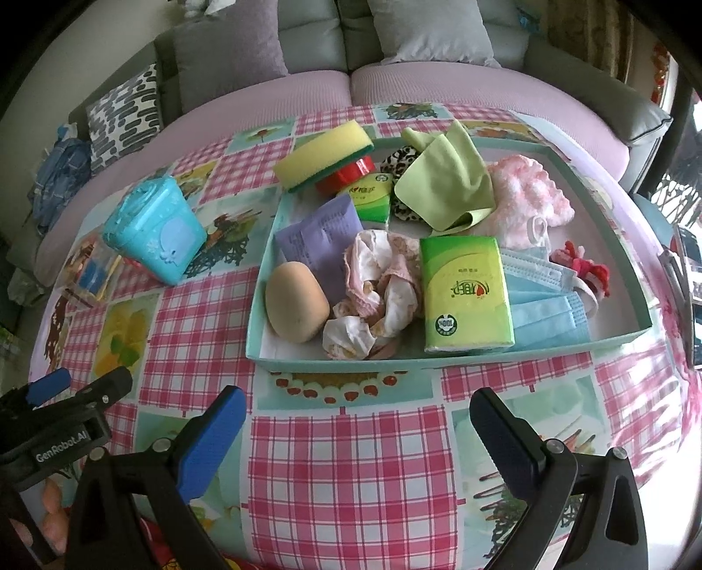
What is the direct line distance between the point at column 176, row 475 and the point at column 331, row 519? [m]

Approx. 0.104 m.

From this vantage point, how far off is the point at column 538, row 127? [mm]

Approx. 293 mm.

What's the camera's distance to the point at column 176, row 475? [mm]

Approx. 54 mm.

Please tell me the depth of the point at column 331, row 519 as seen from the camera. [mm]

Approx. 118 mm.

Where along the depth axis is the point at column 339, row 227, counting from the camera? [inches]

Approx. 6.9 in.

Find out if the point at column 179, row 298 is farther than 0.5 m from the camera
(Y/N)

N.

